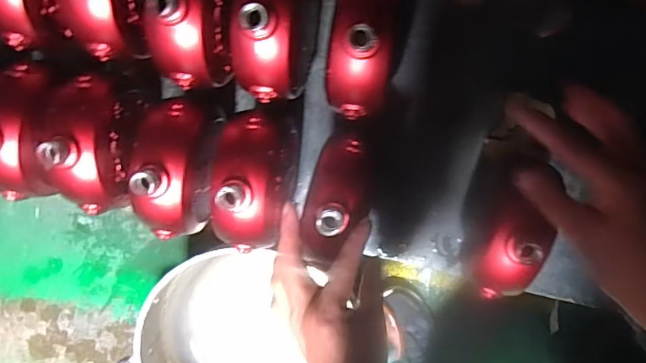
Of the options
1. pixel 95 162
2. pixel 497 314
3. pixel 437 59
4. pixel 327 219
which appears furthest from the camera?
pixel 497 314

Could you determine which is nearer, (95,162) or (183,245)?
(95,162)

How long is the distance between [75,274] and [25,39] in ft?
1.928

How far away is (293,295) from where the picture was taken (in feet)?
1.366

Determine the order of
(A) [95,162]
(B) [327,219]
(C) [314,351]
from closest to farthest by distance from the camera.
(C) [314,351] < (B) [327,219] < (A) [95,162]

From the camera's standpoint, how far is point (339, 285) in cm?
40.1

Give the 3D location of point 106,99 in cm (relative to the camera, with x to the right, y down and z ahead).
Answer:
(-20.2, -7.8, 49.4)

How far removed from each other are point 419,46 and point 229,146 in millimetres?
235

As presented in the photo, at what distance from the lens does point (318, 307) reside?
15.66 inches

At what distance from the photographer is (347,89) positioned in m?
0.460

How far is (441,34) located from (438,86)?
0.188ft

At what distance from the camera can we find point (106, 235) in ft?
3.132

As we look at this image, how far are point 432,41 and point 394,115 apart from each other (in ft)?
0.298

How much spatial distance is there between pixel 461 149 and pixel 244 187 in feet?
0.845

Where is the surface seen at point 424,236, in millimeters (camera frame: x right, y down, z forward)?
(120, 64, 593)

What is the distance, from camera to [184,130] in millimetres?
484

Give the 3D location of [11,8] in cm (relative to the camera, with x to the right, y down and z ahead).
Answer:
(-27.8, -15.6, 47.4)

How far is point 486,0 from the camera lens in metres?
0.528

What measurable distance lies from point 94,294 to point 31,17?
2.090 feet

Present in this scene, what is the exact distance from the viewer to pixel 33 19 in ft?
1.588

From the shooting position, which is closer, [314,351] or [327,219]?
[314,351]

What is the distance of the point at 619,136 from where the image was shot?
1.132 feet

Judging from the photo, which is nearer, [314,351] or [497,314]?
[314,351]
